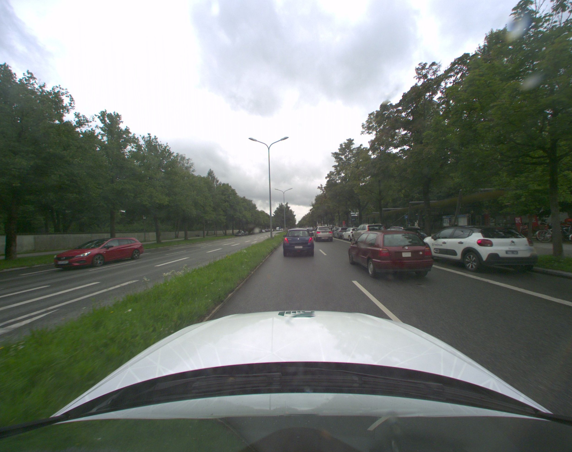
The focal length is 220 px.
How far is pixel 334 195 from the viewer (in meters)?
28.0

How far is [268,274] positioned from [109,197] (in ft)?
65.9

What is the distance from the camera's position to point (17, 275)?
36.5 feet

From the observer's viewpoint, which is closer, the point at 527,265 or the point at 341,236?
the point at 527,265

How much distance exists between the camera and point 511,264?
6936 millimetres

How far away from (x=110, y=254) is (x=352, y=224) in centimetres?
6165

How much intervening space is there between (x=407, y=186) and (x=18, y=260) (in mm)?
25193

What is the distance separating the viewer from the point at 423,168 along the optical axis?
471 inches

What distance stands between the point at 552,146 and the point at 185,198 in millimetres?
32583

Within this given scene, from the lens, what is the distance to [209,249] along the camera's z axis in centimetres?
1948

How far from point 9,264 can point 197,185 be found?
24910mm

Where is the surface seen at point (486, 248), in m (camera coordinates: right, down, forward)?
(6.13, 0.67, 6.57)

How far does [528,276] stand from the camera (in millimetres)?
6158

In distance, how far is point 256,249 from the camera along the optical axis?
11802 millimetres

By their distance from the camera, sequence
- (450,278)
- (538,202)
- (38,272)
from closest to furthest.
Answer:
(450,278) → (38,272) → (538,202)

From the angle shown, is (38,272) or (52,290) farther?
(38,272)

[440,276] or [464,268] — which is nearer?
[440,276]

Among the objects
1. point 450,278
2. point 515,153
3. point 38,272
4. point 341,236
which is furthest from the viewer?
point 341,236

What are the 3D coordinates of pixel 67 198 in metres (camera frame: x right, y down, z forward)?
(-20.49, -2.54, 21.63)

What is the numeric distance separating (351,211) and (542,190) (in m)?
23.7

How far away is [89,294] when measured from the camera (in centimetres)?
603

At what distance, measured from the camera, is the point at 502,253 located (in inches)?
252

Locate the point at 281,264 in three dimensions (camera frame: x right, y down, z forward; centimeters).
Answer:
(-18, 162, 937)
